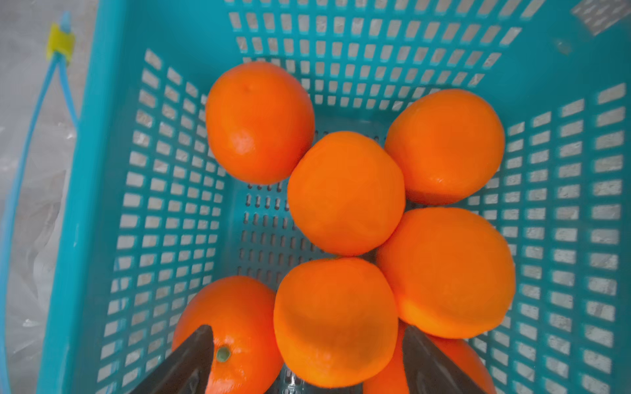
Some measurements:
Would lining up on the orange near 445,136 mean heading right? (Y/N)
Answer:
Y
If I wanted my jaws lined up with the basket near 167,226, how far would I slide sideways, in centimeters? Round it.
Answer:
Just about 10cm to the left.
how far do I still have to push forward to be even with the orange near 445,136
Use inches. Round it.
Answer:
3in ahead.
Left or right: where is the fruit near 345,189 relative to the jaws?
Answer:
The fruit near 345,189? right.
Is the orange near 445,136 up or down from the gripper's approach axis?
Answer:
Shift up.
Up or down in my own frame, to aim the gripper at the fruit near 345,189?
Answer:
Go up.
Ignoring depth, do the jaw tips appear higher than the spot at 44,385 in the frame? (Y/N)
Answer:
Y.
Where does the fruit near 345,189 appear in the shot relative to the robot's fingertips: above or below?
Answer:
The fruit near 345,189 appears above the robot's fingertips in the shot.
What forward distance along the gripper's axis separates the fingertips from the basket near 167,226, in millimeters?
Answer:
Roughly 73mm ahead of the tips.
